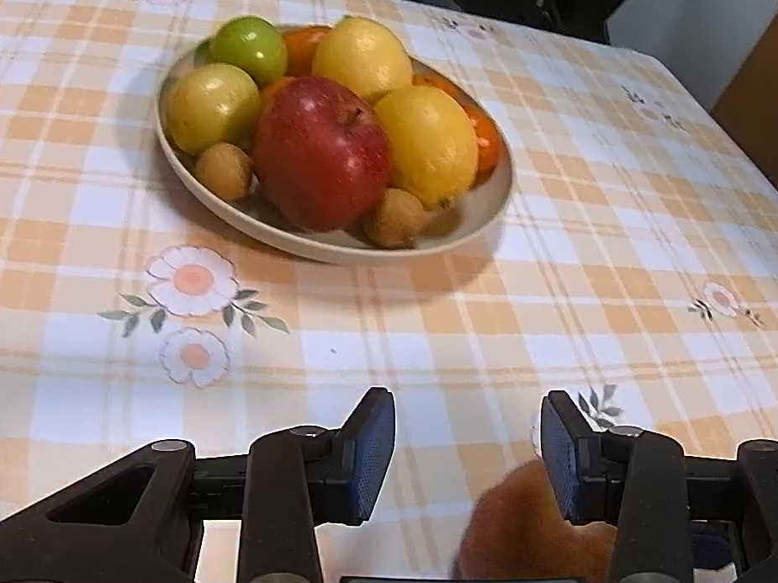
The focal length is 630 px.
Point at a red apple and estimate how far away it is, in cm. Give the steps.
Pixel: (320, 150)
Endpoints: (272, 101), (370, 209)
Size in pixels = sqrt((370 - 272)^2 + (209 - 101)^2) = 146 px
True size ≈ 6.2 cm
Depth = focal length * true size / size in pixels = 630 * 6.2 / 146 = 26.8 cm
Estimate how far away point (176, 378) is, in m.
0.212
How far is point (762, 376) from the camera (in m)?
0.343
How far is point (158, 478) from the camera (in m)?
0.081
